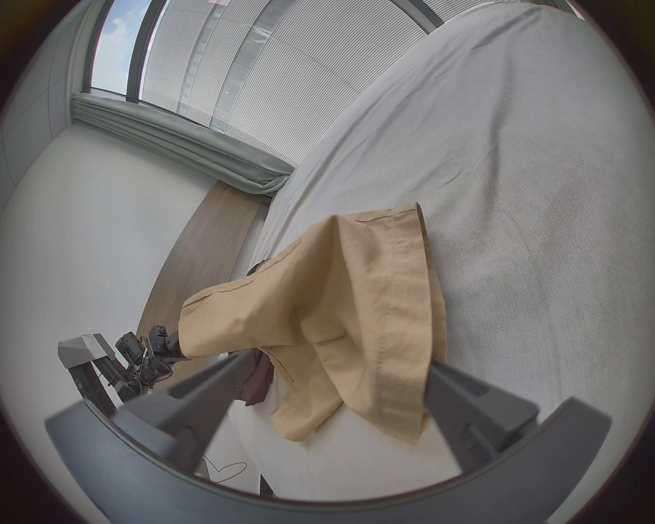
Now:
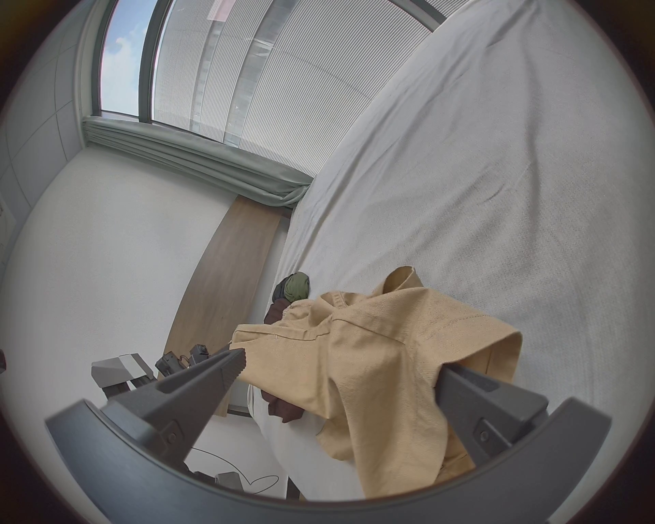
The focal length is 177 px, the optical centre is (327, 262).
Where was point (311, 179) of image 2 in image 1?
[293, 169]
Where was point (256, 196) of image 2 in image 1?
[236, 183]
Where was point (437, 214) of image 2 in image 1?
[397, 198]
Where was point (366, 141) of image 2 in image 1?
[346, 133]
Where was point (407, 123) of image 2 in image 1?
[385, 117]
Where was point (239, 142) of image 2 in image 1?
[225, 128]
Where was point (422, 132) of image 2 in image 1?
[396, 124]
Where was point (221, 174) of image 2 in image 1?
[203, 158]
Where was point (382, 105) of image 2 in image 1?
[367, 100]
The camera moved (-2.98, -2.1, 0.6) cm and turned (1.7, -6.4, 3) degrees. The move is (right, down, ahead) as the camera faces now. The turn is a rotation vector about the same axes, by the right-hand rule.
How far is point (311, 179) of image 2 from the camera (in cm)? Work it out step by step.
In image 1: (293, 169)
Lens distortion: too large to triangulate
Estimated depth ≈ 127.1 cm
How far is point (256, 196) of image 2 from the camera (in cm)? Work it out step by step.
In image 1: (236, 183)
Lens distortion: too large to triangulate
Estimated depth ≈ 123.6 cm
